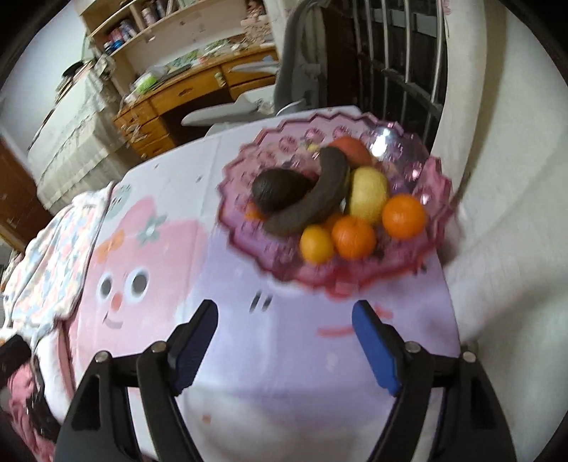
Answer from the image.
Prompt: From the camera's perspective, is 'to the left of the avocado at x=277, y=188' a wrong description of where the small orange at x=405, y=217 is?
Response: Yes

Prompt: To crop this photo so the small orange at x=405, y=217 stays in but the avocado is cut off, which side should I trim from, right or left?
Response: Left

Prompt: Suppose the pink fruit bowl at x=293, y=145 gets the label 'larger item' and the small orange at x=405, y=217 gets 'smaller item'. Is that labeling mistaken?
Response: No

